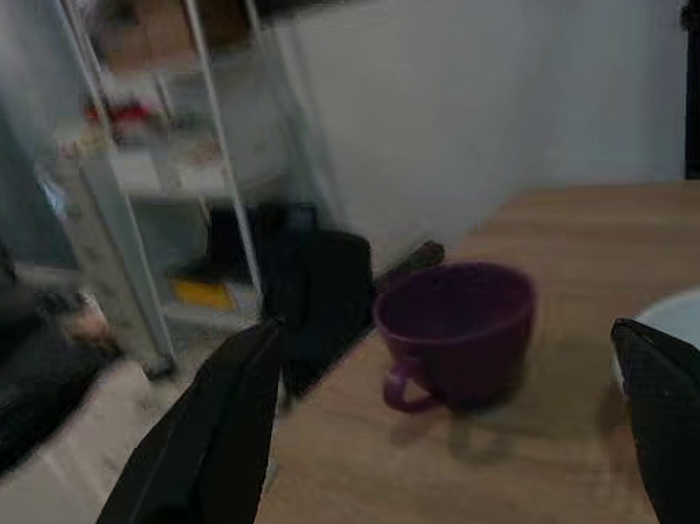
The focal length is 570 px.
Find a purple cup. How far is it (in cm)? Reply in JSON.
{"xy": [464, 343], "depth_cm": 28.4}
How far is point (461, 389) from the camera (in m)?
0.30
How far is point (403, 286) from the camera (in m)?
0.34
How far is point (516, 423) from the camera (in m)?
0.29
